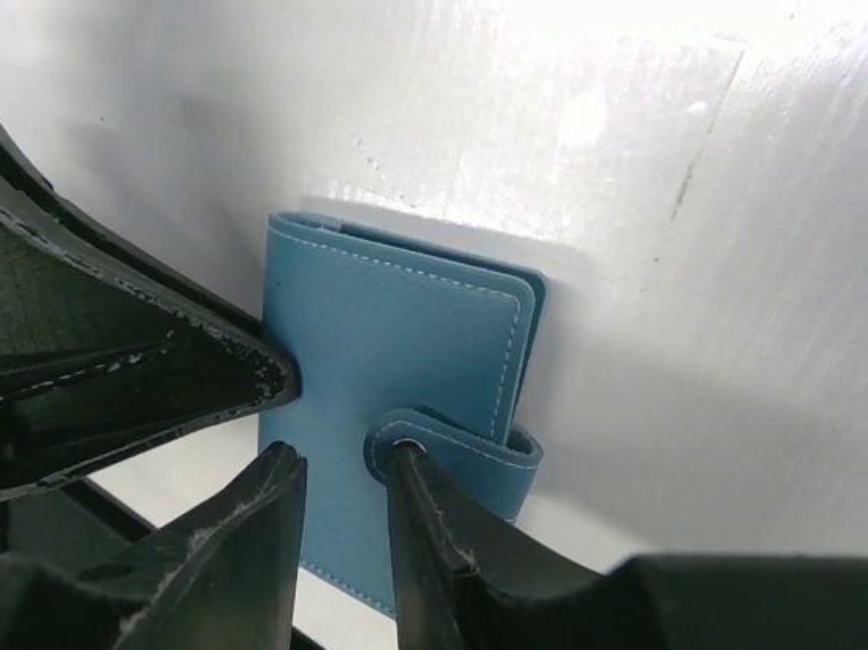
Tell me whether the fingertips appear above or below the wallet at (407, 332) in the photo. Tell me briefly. The fingertips appear below the wallet at (407, 332) in the photo.
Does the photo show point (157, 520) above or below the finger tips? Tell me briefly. In the photo, point (157, 520) is below the finger tips.
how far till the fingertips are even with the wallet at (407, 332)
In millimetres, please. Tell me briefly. Roughly 24mm ahead of the tips.
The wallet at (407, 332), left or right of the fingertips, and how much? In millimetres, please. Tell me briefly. About 15mm right.
